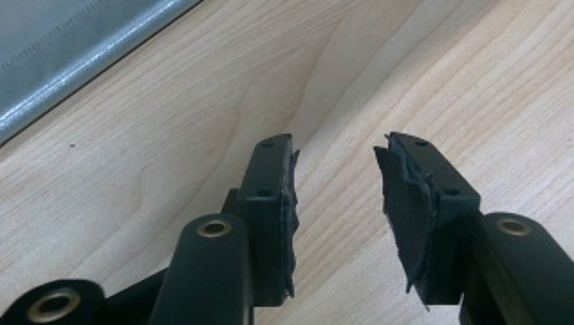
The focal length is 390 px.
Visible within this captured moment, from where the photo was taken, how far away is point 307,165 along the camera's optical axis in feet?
0.546

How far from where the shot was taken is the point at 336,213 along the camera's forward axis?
0.530 ft

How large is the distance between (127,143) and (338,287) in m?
0.109

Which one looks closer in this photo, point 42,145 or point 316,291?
point 316,291

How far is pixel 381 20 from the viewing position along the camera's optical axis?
0.178 m

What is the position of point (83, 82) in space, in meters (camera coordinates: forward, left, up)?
(0.179, 0.089, 0.035)

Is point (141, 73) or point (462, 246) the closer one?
point (462, 246)

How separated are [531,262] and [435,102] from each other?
4.56 inches

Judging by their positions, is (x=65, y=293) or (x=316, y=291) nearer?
(x=65, y=293)

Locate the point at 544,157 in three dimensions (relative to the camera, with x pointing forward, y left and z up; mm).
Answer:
(160, -110, 2)

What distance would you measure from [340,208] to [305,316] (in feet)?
0.150

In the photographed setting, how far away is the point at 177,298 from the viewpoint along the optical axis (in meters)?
0.061

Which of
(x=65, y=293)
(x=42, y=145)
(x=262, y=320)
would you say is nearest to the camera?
(x=65, y=293)

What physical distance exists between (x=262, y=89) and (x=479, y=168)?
9.9 centimetres

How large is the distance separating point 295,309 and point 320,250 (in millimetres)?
26

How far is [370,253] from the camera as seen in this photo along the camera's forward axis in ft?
0.516

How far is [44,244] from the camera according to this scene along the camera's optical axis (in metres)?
0.168

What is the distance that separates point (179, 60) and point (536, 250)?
0.522ft

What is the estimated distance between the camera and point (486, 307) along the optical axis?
0.233 feet

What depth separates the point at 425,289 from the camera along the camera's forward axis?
3.39 inches

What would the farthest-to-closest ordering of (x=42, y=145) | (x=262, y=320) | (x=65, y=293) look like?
(x=42, y=145) > (x=262, y=320) > (x=65, y=293)

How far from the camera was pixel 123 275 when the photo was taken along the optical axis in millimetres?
163

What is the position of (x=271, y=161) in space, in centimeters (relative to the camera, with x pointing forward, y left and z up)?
(10.0, 0.4, 0.0)
